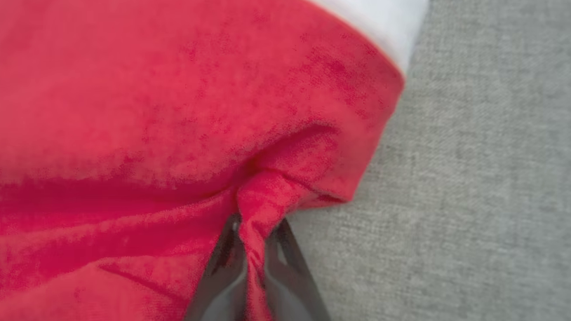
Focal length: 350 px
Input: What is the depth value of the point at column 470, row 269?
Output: 93 millimetres
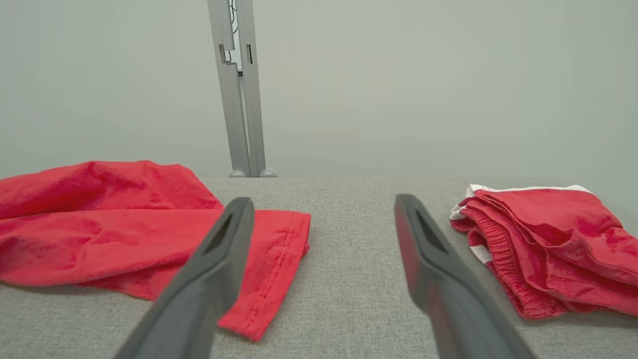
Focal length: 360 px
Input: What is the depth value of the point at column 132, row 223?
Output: 315 millimetres
